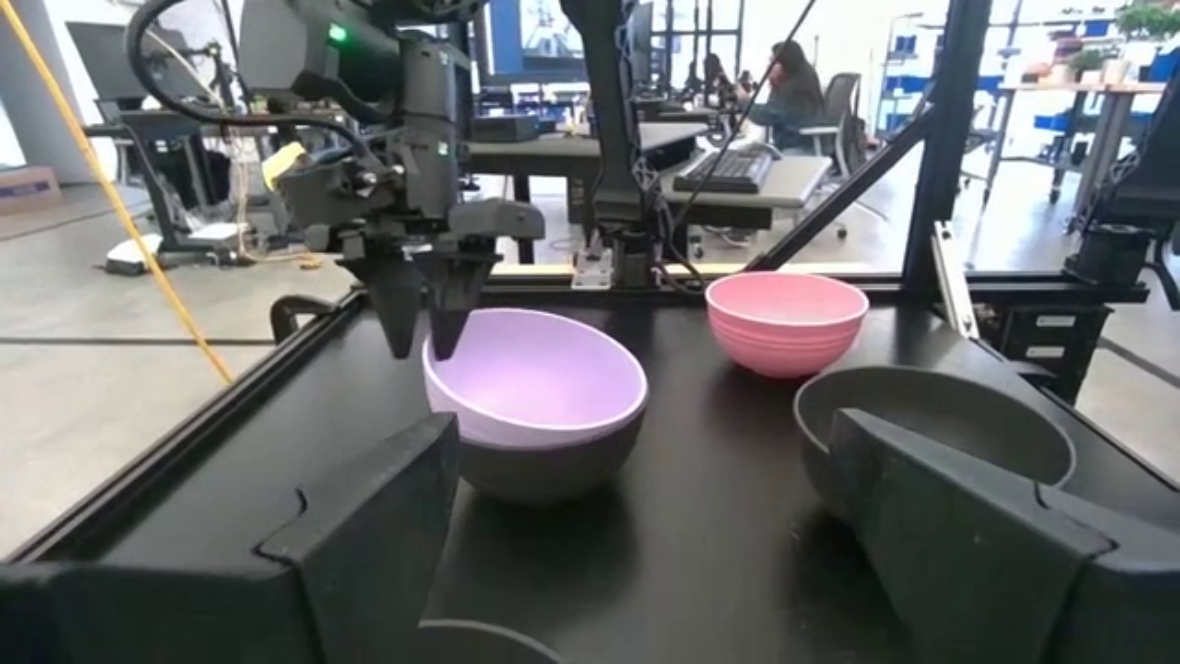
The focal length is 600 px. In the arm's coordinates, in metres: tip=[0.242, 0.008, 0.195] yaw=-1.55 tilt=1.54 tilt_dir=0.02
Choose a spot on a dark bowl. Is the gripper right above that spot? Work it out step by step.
Dark bowl: at (535, 474)
Spot straight below the gripper: below the image
Error right in the image ≈ -0.049 m
Error up in the image ≈ 0.197 m
Image right, in the arm's axes = (cos(yaw), sin(yaw)) = (cos(-1.55), sin(-1.55)) = (0.021, -1.000)
Image up, in the arm's axes = (-sin(yaw), cos(yaw)) = (1.000, 0.021)
Move = error right · image right + error up · image up = -0.049 · (0.021, -1.000) + 0.197 · (1.000, 0.021) = (0.196, 0.053) m
Target = tip + move = (0.242, 0.008) + (0.196, 0.053) = (0.438, 0.061) m
Length of the move = √(0.196² + 0.053²) = 0.203 m
Lined up (within 0.02 m)? 0.203 ≥ 0.02, so no
